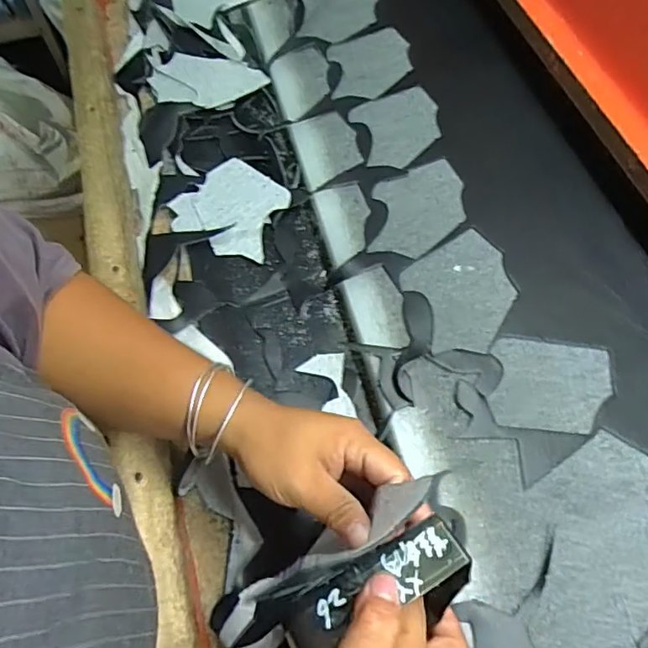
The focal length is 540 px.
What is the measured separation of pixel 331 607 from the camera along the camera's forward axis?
0.936 ft

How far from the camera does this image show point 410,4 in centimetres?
73.4

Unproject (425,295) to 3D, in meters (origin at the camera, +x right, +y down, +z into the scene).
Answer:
(0.095, -0.027, 0.511)

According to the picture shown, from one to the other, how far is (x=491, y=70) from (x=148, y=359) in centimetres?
59.9

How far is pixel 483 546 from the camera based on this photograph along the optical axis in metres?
0.41

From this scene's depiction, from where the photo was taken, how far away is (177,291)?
0.53 m

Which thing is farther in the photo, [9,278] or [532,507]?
[532,507]

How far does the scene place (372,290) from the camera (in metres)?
0.52

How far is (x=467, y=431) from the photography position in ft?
1.48

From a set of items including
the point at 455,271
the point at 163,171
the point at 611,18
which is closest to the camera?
the point at 455,271

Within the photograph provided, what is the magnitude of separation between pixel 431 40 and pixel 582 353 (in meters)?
0.48

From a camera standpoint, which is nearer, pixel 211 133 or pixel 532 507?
pixel 532 507

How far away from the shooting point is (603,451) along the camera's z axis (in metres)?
0.44

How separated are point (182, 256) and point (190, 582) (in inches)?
11.87

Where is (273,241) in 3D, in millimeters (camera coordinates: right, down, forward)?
(-55, -89, 582)

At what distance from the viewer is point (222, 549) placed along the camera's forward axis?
1.412 ft

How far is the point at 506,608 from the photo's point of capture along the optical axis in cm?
38.9

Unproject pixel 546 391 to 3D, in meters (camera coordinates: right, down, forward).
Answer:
(0.191, 0.058, 0.467)

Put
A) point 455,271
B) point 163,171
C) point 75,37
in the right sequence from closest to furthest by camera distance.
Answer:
1. point 455,271
2. point 163,171
3. point 75,37

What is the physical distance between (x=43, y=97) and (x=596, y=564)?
1.65 m

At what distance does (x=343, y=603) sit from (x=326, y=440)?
0.09m

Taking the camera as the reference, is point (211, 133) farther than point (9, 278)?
Yes

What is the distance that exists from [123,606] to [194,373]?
5.76 inches
